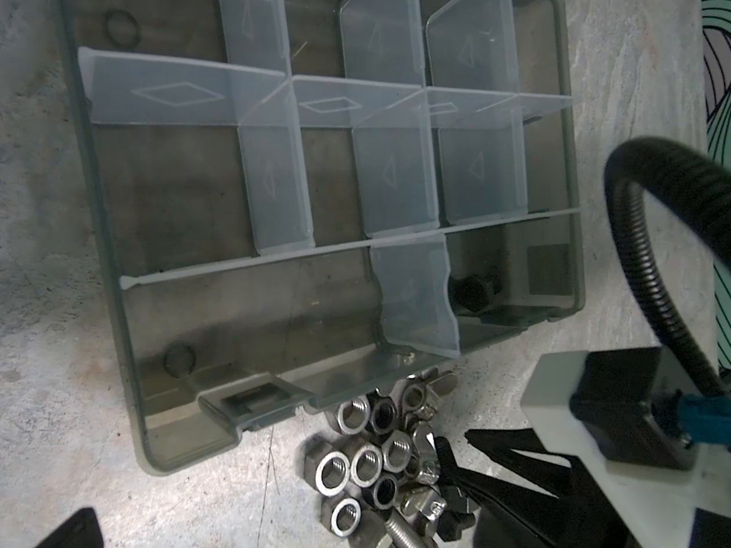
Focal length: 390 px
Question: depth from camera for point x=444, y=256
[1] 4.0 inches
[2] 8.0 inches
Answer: 2

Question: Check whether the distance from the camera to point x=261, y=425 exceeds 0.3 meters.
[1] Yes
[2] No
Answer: 2

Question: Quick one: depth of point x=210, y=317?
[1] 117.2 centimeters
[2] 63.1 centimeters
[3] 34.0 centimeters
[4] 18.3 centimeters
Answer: 4

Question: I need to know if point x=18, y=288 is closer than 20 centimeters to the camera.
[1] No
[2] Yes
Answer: 2

